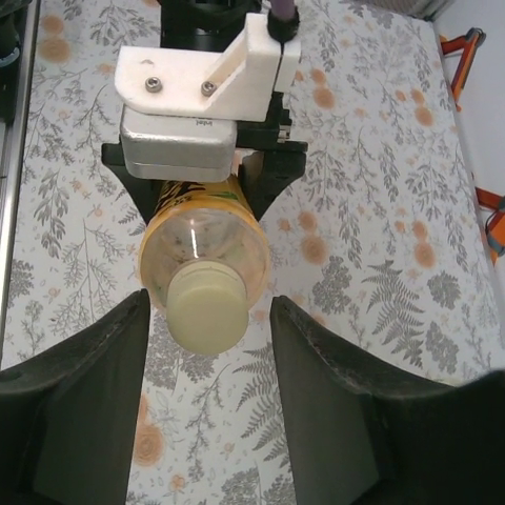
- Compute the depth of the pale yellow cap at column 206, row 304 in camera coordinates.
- 5.7 inches.
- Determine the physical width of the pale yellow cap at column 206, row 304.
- 1.1 inches.
